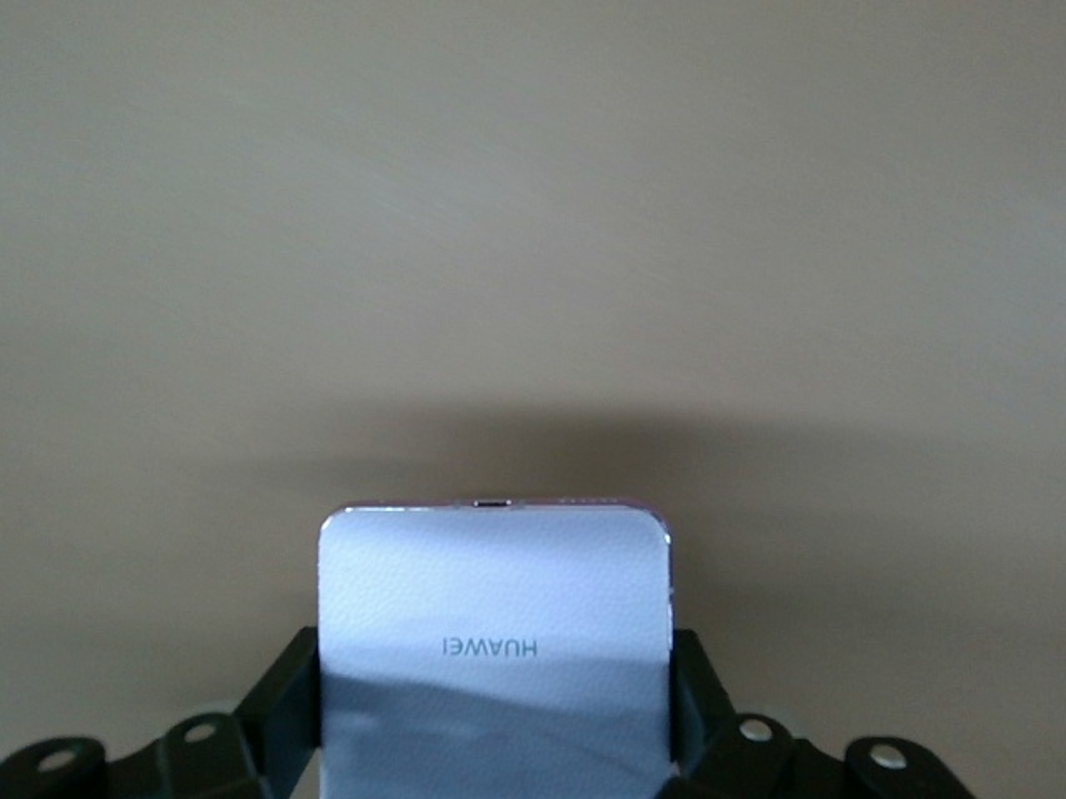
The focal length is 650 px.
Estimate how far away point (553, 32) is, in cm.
19.5
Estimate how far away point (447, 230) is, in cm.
20.3
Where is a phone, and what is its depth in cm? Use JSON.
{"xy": [497, 631], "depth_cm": 12.9}
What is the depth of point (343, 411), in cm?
21.1
